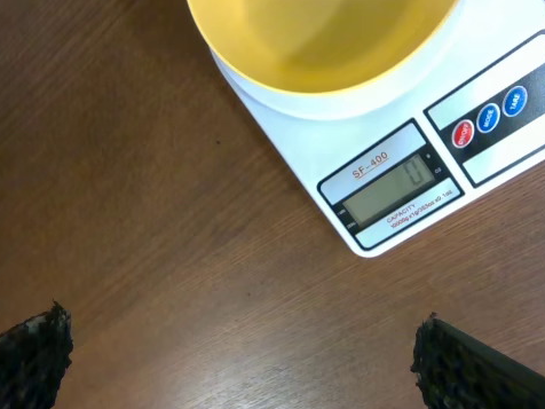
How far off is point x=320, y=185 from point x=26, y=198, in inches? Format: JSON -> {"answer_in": 9.9}
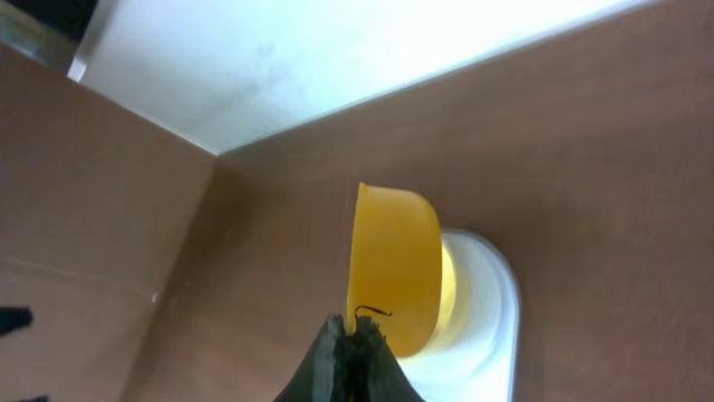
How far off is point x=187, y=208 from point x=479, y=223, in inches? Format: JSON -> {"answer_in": 32.6}
